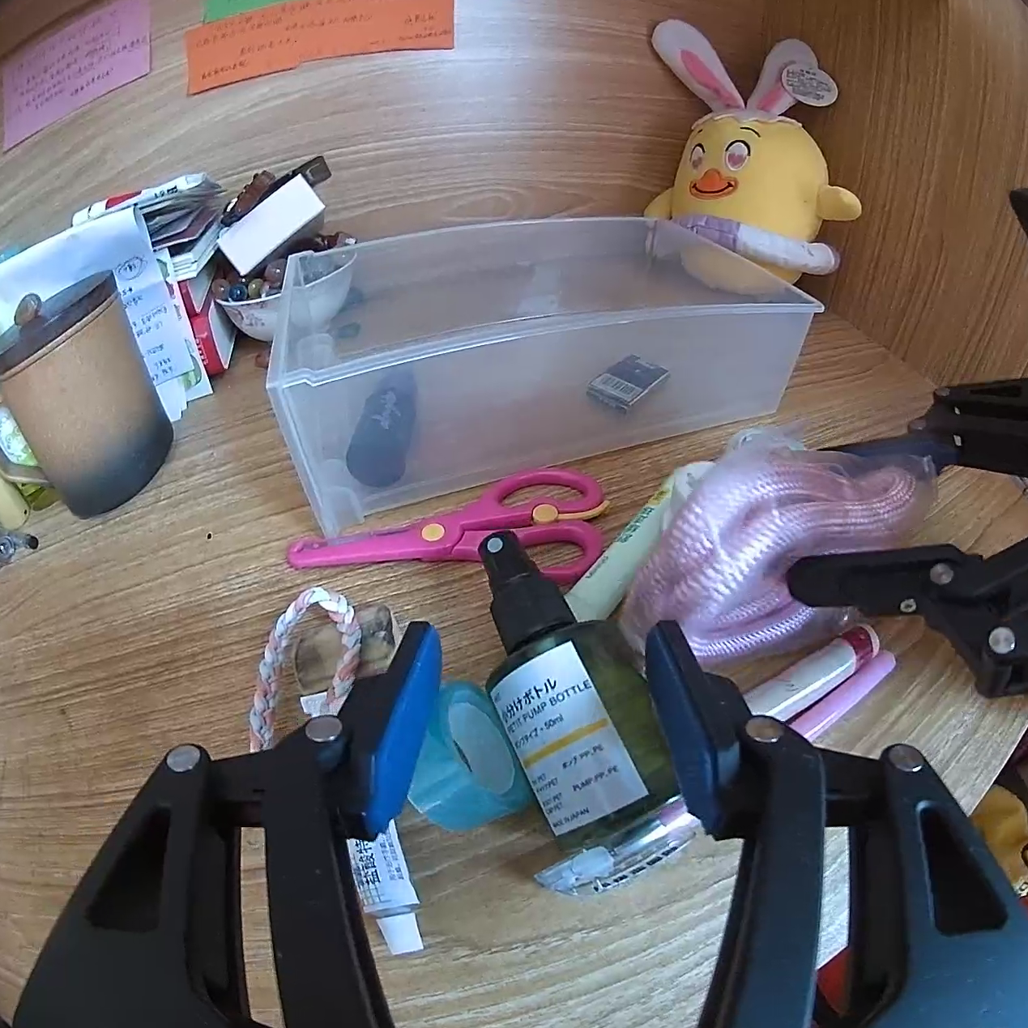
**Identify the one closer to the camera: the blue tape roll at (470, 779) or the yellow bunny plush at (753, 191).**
The blue tape roll is closer to the camera.

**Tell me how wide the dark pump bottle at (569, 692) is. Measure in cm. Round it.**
I'd estimate 4 cm.

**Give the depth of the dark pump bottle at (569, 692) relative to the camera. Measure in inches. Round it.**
It's roughly 4 in from the lens.

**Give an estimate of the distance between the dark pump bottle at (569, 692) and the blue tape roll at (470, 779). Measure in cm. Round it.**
Close to 3 cm.

